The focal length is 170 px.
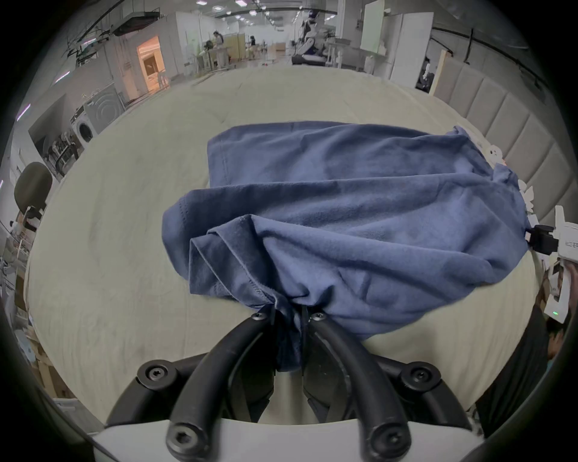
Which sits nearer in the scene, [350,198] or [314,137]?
[350,198]

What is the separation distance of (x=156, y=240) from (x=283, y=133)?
16.6 centimetres

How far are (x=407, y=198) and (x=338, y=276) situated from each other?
9.4cm

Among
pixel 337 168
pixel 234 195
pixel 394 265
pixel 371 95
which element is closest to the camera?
pixel 394 265

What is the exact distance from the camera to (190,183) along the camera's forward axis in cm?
14.9

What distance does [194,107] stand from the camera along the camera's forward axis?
27.1 centimetres

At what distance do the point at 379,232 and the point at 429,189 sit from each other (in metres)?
0.081

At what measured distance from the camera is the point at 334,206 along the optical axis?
0.417 feet

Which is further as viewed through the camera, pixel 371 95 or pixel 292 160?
pixel 371 95

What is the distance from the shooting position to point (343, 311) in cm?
9.7

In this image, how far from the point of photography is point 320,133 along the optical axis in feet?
0.531

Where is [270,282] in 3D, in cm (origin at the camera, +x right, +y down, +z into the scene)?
(-1.2, 3.3, 10.7)

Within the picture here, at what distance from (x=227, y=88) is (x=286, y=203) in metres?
0.451

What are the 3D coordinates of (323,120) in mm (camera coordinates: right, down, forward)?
(51, -165, 216)

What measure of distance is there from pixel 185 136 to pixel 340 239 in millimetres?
258

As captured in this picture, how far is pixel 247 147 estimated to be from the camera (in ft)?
0.518

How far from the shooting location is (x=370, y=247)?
10.5cm

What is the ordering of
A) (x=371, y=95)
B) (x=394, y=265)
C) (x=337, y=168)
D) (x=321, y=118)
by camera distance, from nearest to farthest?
(x=394, y=265)
(x=337, y=168)
(x=321, y=118)
(x=371, y=95)

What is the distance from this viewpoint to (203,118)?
22.8cm

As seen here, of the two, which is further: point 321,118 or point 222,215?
point 321,118

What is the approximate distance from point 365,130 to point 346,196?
0.101 m

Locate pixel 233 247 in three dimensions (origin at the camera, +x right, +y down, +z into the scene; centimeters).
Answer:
(-3.6, 1.0, 10.6)

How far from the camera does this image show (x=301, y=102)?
0.255m
